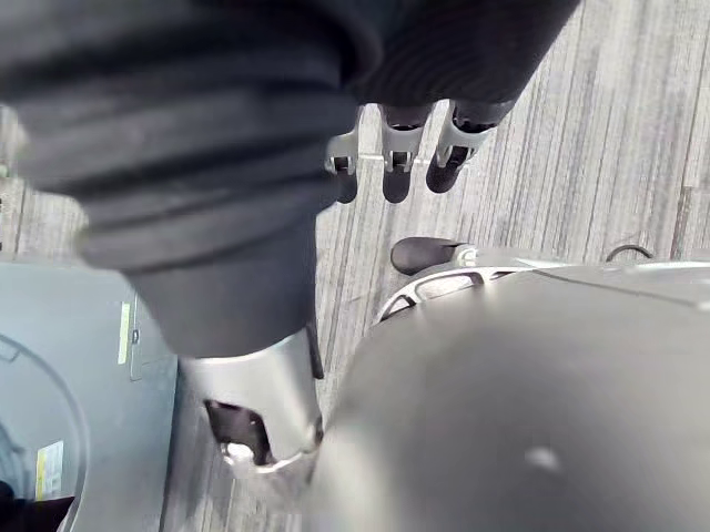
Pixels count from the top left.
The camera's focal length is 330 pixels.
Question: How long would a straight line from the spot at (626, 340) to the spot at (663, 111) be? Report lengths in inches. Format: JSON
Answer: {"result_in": 26.1}

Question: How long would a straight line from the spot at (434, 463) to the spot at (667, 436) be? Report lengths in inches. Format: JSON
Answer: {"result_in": 1.9}

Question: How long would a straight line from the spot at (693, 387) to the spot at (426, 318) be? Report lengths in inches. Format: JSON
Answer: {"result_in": 3.1}

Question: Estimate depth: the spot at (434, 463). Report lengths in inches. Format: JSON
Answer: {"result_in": 3.1}

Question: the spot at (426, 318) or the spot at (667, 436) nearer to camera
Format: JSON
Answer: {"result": "spot at (667, 436)"}

